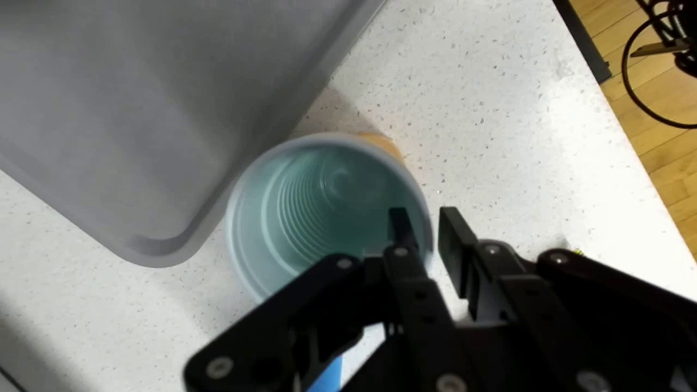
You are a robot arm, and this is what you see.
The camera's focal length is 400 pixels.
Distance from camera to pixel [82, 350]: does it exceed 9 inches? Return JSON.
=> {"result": true}
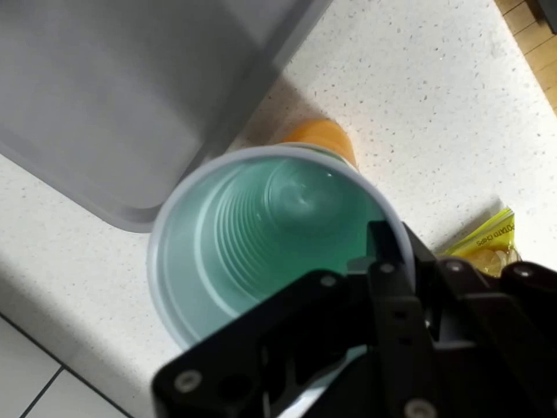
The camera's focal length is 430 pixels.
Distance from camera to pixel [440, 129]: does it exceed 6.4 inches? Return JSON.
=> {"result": true}
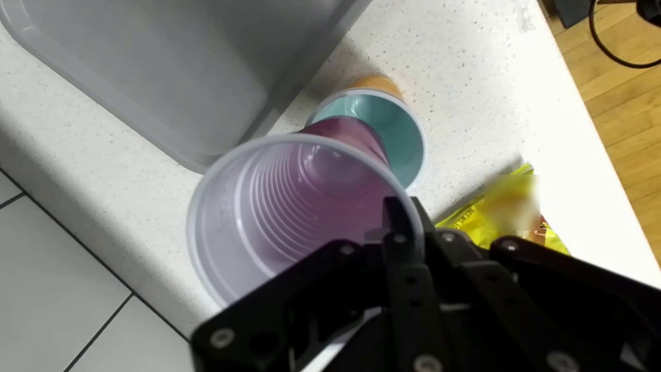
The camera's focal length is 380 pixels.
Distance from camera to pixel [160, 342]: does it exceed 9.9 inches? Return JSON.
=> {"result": true}
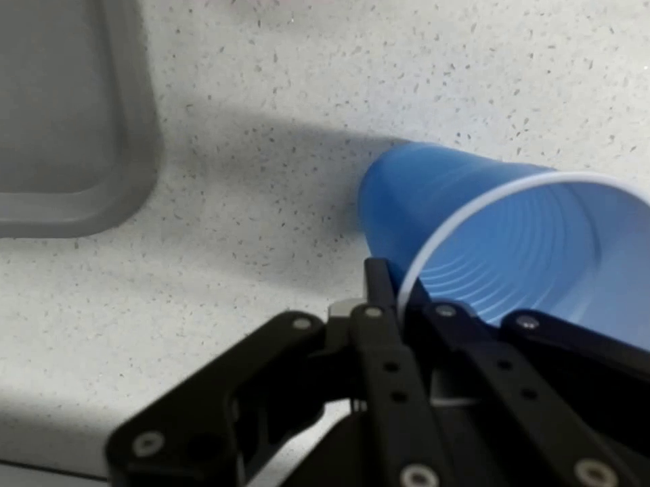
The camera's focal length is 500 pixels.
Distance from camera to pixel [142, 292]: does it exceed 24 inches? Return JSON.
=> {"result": false}
